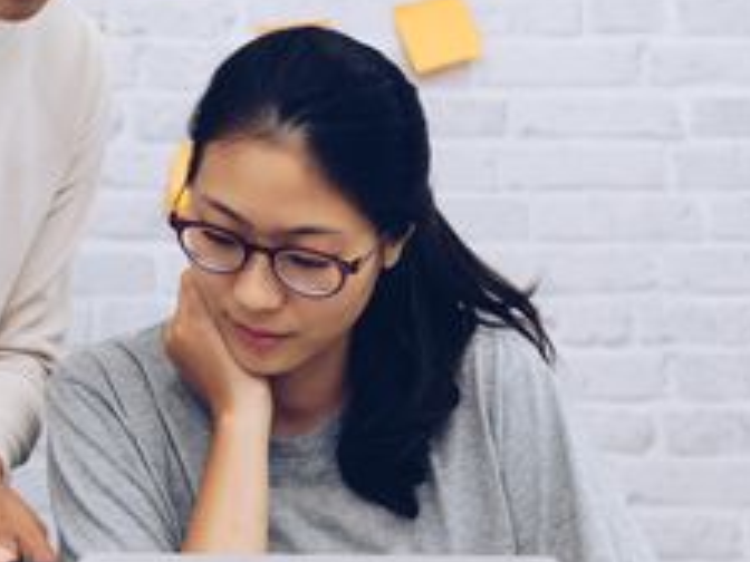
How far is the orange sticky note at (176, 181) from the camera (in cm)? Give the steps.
Edge pixels: (181, 143), (173, 213)
Physical span ≈ 8.3 cm
Span in pixels = √((181 − 173)² + (213 − 143)²) = 70 px
Focal length ≈ 1860 px
Distance from the camera = focal length × physical span / span in pixels = 1860 × 8.3 / 70 = 220.5 cm
